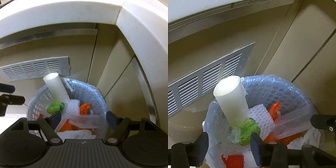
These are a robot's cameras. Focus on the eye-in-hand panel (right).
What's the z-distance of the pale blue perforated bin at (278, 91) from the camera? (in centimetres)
35.5
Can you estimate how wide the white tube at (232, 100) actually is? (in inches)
1.8
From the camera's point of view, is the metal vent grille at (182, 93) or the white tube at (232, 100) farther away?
white tube
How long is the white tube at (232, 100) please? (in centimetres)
9.1
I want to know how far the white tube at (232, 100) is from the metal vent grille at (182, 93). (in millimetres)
83
